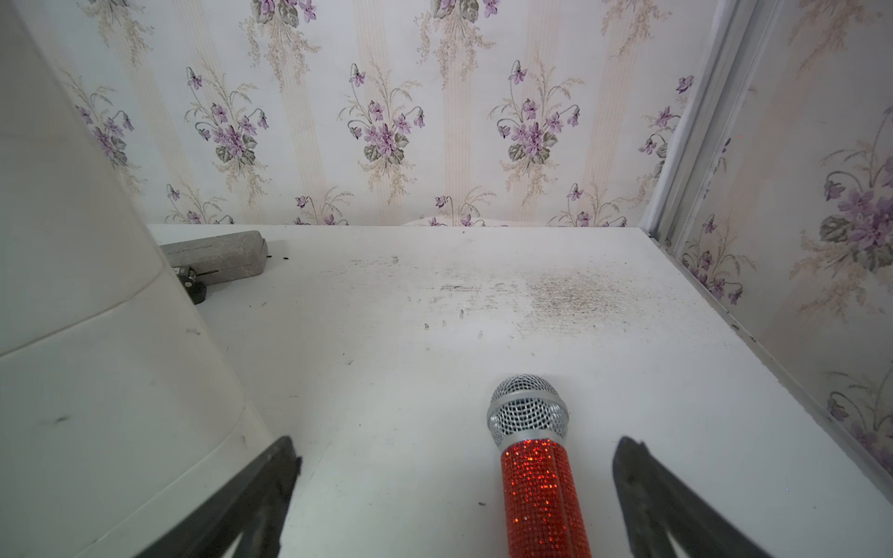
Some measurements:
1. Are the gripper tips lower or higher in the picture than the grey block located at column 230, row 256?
lower
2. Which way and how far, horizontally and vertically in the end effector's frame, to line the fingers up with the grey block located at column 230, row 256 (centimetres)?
26.5 left and 5.9 down
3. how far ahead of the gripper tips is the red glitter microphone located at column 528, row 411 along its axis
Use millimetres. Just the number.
72
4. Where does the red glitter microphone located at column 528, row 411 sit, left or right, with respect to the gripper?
right
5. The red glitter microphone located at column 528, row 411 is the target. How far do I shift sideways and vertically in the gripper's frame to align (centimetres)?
4.6 right and 6.3 down
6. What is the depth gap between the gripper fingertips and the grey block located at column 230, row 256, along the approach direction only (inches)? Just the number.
11.0
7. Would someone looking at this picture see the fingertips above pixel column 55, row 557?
yes
